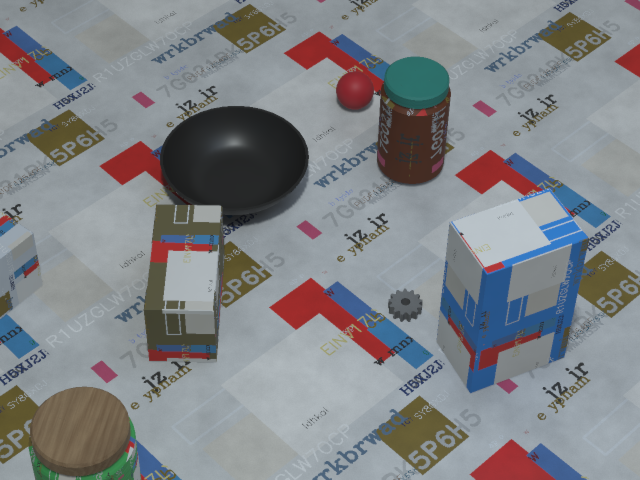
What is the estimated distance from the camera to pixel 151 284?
4.542 feet

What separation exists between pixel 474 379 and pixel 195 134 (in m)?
0.403

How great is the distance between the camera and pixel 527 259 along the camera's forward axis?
1.292 meters

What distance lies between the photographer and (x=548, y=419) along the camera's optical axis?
138.3 centimetres

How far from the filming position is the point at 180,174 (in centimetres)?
156.0

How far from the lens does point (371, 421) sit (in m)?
1.379

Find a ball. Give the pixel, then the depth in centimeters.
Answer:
[355,90], 161.9 centimeters

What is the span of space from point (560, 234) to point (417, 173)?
27.4cm

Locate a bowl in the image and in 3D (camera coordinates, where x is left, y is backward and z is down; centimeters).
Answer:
[234,159], at (8.7, -159.0, -8.2)

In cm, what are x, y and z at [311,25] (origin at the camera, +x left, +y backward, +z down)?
(0.9, -173.8, -23.8)

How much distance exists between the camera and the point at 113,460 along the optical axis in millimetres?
1175

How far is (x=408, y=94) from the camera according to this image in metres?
1.489

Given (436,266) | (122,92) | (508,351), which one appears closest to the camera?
(508,351)

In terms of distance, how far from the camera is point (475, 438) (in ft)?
4.489

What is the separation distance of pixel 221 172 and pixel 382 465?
38.0cm

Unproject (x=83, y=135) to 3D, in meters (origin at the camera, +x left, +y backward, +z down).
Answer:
(0.244, -1.616, -0.108)

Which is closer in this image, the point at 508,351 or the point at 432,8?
the point at 508,351

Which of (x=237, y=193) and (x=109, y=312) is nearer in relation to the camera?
(x=109, y=312)

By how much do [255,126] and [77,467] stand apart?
0.531 m
